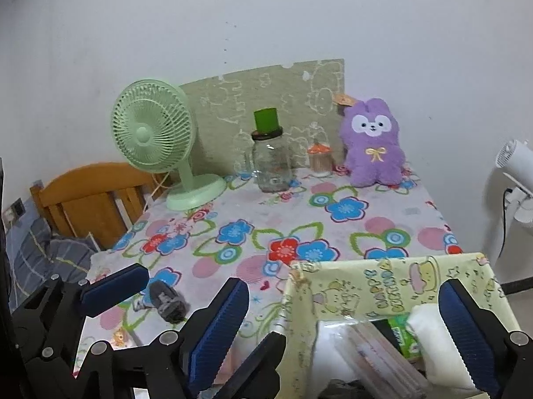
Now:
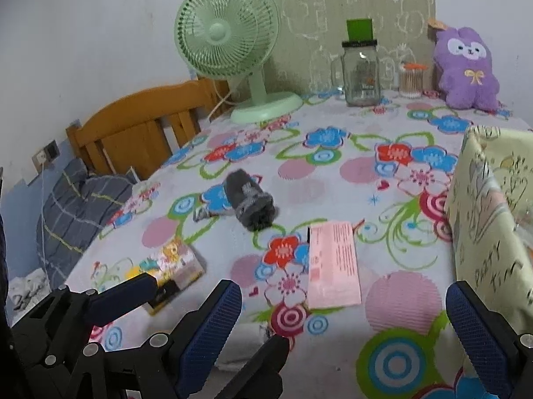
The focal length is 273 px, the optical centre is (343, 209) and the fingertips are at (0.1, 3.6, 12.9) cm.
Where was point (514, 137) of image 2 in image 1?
[333, 268]
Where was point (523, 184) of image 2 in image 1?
[355, 298]
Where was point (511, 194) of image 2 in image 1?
[346, 305]
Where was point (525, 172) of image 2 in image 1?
[354, 290]
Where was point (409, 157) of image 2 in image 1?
[294, 254]
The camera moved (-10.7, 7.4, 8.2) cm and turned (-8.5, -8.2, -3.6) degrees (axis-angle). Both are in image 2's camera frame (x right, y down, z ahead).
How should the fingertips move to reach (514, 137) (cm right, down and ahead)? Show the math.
Same point in image 1: (333, 268)
Lens distortion: too large to triangulate
Depth by eye ≈ 17.6 cm
Right of the camera ≈ 13.3 cm
Down from the camera ≈ -5.6 cm
Offset = (right, down, depth) − fingertips = (13.3, -5.6, 17.6) − (0.1, 3.6, 12.9) = (13.2, -9.2, 4.7) cm
Between the fingers? no
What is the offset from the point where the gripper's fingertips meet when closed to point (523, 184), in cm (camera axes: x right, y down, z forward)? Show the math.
Same point in image 1: (355, 298)
Lens distortion: too large to triangulate
Depth by eye ≈ 19.4 cm
Right of the camera ≈ 15.4 cm
Down from the camera ≈ -2.1 cm
Offset = (right, down, depth) − fingertips = (15.4, -2.1, 19.4) − (0.1, 3.6, 12.9) = (15.3, -5.7, 6.5) cm
Between the fingers? no
